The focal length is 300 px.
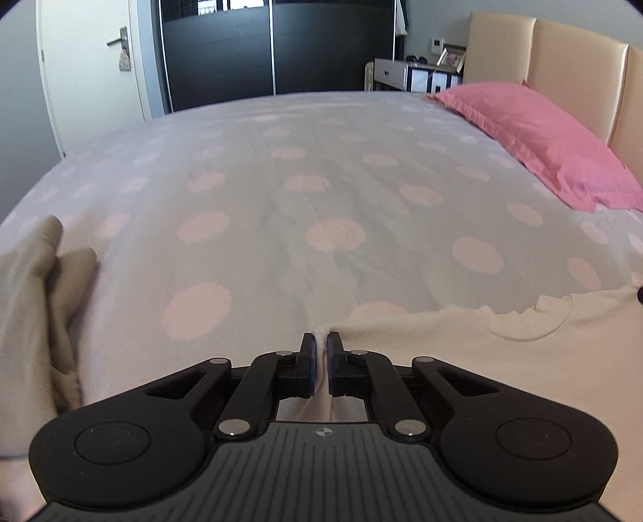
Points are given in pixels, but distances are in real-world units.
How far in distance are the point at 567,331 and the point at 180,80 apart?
2.290m

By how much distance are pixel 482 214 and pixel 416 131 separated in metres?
0.418

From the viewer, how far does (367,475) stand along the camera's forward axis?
0.048m

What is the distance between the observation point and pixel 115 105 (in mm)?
1477

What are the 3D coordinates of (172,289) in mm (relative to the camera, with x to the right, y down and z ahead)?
(-166, 23, 298)

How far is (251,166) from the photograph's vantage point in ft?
1.746

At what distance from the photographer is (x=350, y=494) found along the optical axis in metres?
0.043

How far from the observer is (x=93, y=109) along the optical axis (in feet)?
4.649

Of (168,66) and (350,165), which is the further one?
(168,66)

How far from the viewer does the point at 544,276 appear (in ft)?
1.038

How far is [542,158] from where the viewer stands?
0.571 meters

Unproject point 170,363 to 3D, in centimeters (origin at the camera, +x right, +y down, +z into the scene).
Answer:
(-13.5, 8.3, 22.9)

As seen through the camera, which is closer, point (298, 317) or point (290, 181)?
point (298, 317)

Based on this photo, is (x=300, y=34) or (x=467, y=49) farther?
(x=300, y=34)

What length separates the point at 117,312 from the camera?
0.877ft

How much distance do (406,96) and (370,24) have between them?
1134mm

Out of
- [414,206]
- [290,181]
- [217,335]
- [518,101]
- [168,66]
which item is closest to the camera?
[217,335]

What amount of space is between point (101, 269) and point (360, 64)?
7.250 ft

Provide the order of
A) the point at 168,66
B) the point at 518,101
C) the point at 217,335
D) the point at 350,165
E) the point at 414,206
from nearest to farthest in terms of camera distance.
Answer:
the point at 217,335 → the point at 414,206 → the point at 350,165 → the point at 518,101 → the point at 168,66

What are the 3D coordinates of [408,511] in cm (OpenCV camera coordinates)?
(1.5, 4.2, 3.8)

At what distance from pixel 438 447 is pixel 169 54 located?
2.302 m

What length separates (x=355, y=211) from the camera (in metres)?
0.414

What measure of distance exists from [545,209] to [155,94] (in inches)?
86.33
